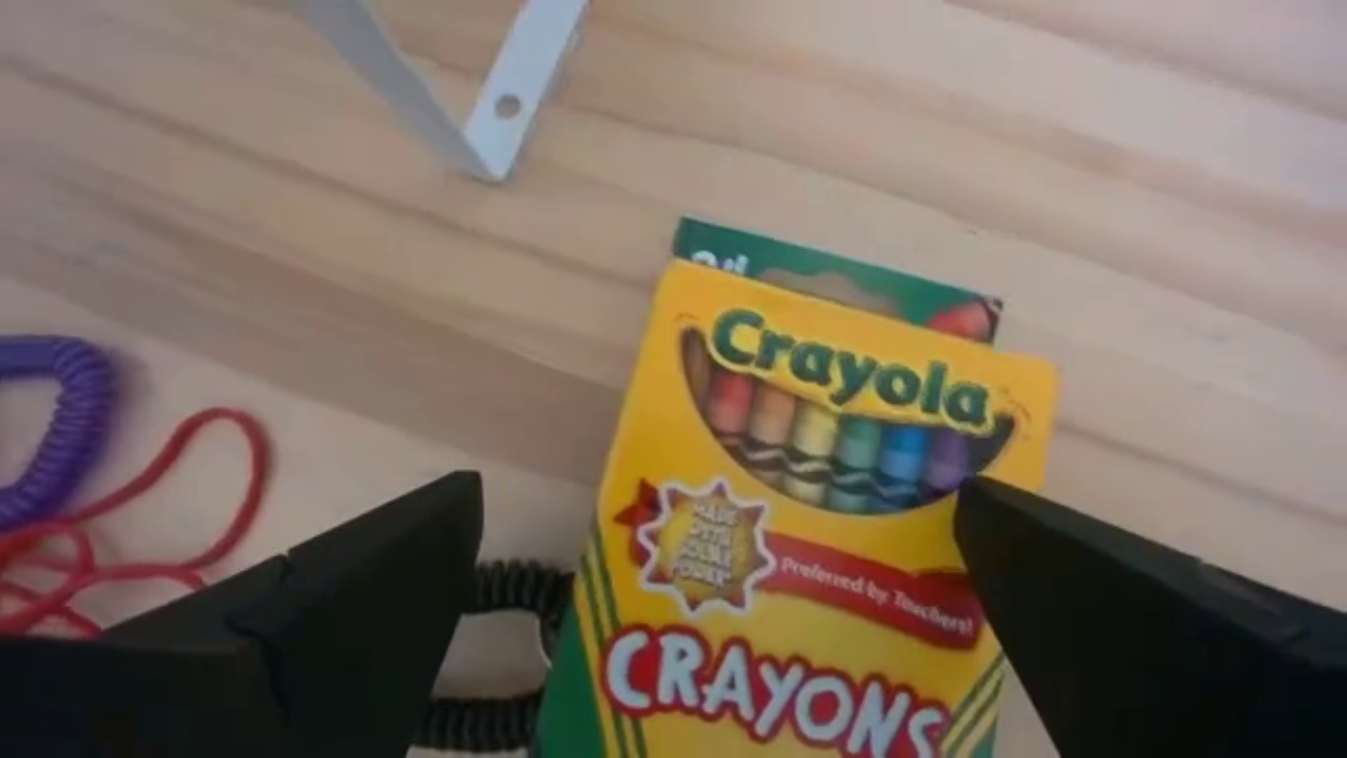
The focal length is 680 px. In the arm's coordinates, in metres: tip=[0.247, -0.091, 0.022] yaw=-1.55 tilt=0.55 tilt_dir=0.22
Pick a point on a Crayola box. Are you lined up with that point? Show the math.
Crayola box: pixel (800, 525)
Spot straight below the gripper: (735, 500)
Error right in the picture ≈ 0.011 m
Error up in the picture ≈ -0.004 m
Picture right, in the arm's axes = (cos(yaw), sin(yaw)) = (cos(-1.55), sin(-1.55)) = (0.021, -1.000)
Picture up, in the arm's axes = (-sin(yaw), cos(yaw)) = (1.000, 0.021)
Move = error right × picture right + error up × picture up = 0.011 × (0.021, -1.000) + (-0.004) × (1.000, 0.021) = (-0.004, -0.011) m
Target = tip + move = (0.247, -0.091) + (-0.004, -0.011) = (0.243, -0.102) m
Length of the move = √((-0.004)² + (-0.011)²) = 0.012 m
Lined up (within 0.02 m)? 0.012 < 0.02, so yes
